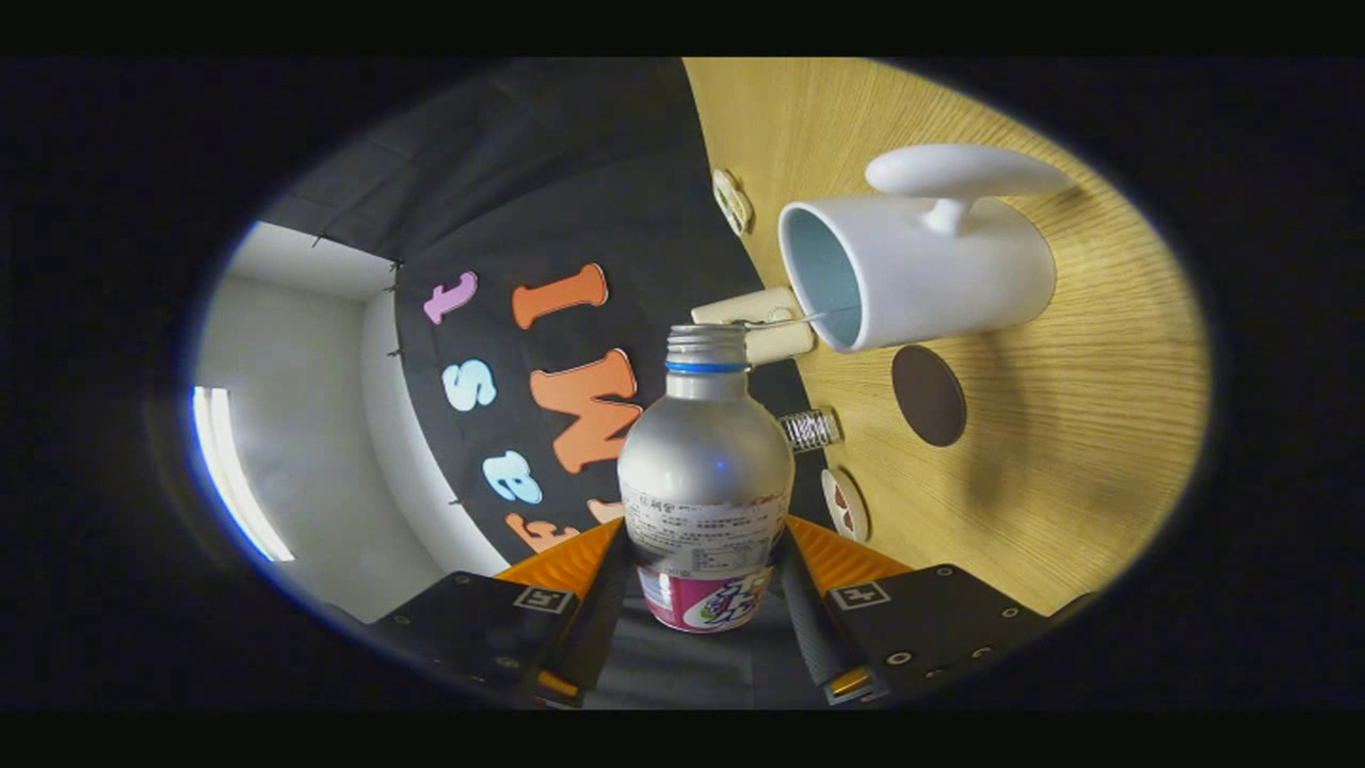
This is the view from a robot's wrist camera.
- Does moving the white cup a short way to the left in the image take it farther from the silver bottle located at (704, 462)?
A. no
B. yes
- A
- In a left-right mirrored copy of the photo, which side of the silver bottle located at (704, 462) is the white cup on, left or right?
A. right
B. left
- B
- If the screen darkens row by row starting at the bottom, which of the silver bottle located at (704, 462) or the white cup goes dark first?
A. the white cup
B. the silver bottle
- B
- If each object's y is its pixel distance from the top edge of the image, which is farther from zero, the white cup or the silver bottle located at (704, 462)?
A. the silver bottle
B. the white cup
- A
